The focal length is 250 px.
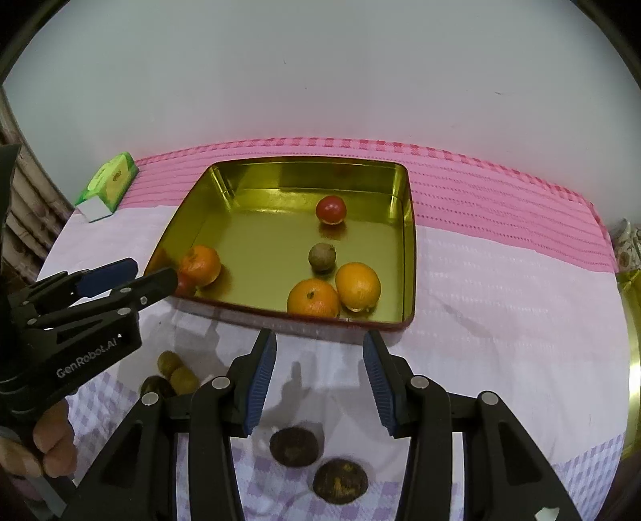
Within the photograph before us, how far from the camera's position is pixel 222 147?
1.211 ft

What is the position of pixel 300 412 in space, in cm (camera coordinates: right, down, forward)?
(-1.4, 10.9, 16.9)

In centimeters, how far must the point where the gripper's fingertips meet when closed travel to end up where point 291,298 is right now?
6.6

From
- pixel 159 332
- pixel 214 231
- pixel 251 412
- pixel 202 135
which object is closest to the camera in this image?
pixel 251 412

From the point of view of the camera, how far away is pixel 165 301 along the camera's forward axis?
231mm

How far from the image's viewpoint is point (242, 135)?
0.36 m

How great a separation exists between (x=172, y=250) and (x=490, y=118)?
445mm

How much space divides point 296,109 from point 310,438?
0.40m

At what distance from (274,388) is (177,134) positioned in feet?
1.56

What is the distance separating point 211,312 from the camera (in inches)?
8.18

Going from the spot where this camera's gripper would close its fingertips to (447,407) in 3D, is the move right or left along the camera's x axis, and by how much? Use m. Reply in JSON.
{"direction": "right", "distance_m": 0.039}

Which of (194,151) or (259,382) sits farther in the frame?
(194,151)

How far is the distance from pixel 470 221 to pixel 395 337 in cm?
16.8

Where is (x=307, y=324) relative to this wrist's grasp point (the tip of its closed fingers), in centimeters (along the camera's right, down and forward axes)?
(-1.0, 0.5, 6.6)

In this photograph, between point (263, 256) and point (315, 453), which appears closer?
point (315, 453)

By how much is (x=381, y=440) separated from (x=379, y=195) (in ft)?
0.81

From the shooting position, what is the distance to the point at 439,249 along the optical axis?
0.755 ft

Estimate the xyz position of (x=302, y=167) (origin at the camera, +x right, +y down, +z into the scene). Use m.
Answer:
(-0.018, -0.119, 0.262)

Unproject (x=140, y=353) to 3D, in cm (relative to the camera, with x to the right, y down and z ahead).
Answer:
(-18.9, 8.6, 20.2)

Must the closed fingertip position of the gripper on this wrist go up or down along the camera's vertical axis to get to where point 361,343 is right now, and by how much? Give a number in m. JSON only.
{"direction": "down", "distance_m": 0.021}

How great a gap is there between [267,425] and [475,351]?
0.605 feet

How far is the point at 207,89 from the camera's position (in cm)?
29.1

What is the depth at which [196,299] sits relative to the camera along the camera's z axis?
0.569 feet

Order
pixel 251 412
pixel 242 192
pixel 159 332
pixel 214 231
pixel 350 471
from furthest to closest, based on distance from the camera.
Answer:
1. pixel 242 192
2. pixel 214 231
3. pixel 159 332
4. pixel 350 471
5. pixel 251 412

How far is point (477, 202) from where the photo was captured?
0.843 feet

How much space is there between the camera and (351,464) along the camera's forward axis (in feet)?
0.45

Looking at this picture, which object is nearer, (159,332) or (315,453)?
(315,453)
